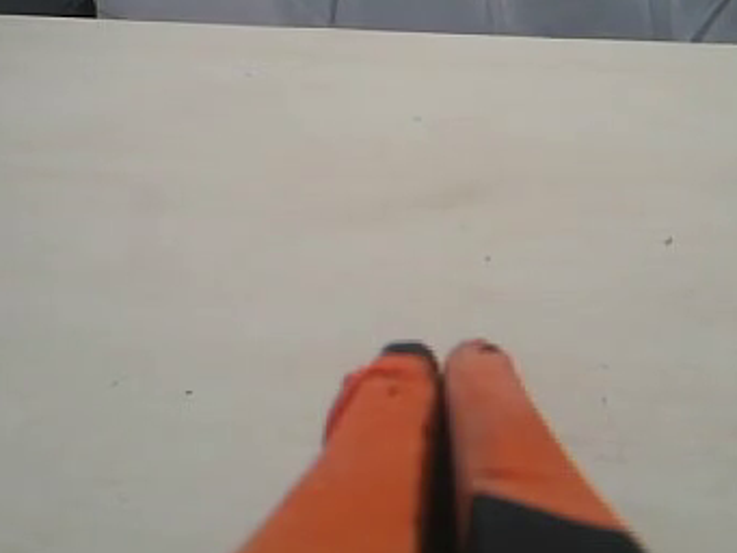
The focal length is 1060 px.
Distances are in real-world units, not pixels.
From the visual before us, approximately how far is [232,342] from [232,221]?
89 mm

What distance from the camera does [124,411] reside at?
41.1 cm

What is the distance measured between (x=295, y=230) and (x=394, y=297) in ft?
0.227

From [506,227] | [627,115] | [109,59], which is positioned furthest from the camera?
[109,59]

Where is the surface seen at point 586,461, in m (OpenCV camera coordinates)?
(0.077, 0.064, 0.383)

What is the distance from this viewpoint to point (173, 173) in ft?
1.791

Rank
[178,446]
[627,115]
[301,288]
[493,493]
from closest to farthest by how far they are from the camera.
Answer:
[493,493], [178,446], [301,288], [627,115]

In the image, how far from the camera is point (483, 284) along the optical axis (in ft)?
1.524

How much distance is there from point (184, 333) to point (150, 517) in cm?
9.2

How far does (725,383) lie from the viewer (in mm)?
412

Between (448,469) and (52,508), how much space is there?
29.9 centimetres

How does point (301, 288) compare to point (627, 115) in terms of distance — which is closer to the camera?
point (301, 288)

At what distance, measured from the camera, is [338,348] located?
1.424 ft

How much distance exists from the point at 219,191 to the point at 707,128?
26.6 centimetres

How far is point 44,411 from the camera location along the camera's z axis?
0.412m

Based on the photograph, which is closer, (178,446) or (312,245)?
(178,446)

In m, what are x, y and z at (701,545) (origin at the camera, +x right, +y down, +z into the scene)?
(0.108, 0.086, 0.354)

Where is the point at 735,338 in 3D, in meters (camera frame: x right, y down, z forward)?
(0.149, 0.025, 0.432)

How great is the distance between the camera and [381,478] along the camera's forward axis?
89 millimetres

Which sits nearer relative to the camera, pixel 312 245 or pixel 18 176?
pixel 312 245

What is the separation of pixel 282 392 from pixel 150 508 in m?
0.066

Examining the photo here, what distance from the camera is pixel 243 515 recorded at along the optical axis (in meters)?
0.370

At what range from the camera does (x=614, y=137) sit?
566 mm
